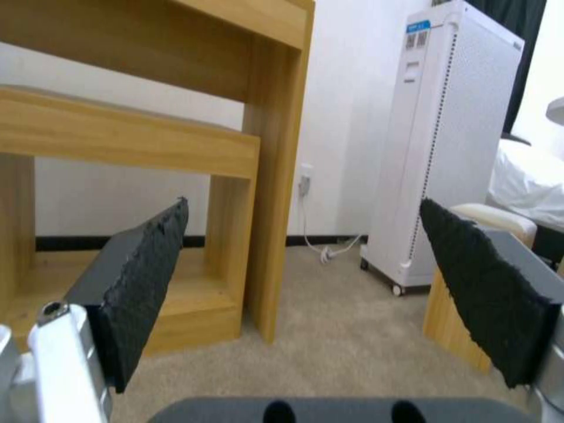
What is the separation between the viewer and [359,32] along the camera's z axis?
1.764 meters

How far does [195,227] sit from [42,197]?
2.051 feet

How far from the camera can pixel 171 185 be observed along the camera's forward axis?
1366mm

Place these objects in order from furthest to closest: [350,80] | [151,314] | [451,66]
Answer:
1. [350,80]
2. [451,66]
3. [151,314]

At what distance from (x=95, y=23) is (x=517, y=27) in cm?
319.4

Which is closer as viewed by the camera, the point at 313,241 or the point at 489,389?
the point at 489,389

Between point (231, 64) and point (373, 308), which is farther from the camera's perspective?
point (373, 308)

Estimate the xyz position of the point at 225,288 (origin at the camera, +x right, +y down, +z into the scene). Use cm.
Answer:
(-19.5, 19.8, 98.0)

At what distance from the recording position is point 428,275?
4.941ft

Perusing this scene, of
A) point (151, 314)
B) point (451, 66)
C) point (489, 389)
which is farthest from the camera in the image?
point (451, 66)

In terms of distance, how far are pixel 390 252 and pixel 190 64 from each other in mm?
1171

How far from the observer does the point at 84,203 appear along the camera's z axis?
1194mm

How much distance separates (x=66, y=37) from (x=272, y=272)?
77.7 centimetres

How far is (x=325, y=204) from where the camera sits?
1.926m

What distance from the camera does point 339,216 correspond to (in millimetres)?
2016

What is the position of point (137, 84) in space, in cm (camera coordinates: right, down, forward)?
(-62.5, -41.3, 122.9)

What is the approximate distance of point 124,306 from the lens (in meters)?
0.077

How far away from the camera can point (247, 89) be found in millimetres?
1081

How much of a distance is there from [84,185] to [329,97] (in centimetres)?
132.8

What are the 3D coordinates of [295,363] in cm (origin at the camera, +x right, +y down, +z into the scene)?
(4.3, 35.7, 89.6)

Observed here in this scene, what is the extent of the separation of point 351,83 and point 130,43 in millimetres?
1323

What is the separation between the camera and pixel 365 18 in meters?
1.765
